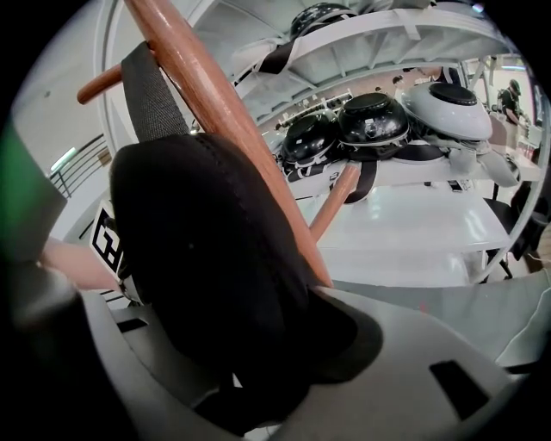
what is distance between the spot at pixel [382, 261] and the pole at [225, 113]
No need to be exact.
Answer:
roughly 29 in
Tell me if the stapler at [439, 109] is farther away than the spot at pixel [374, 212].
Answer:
I can't see the stapler here.
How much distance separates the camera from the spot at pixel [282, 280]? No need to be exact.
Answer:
Roughly 3 in from the viewpoint.
